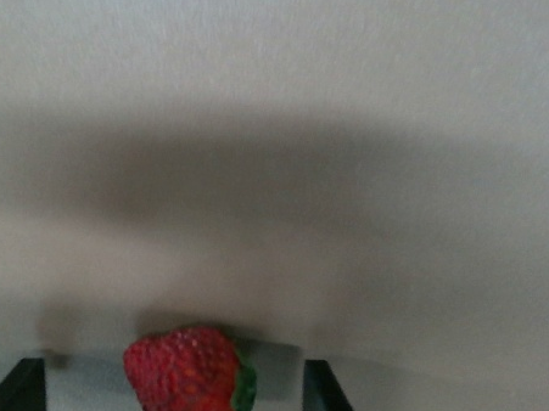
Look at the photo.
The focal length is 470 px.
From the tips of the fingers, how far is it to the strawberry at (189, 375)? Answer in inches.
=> Estimated at 1.5 inches.
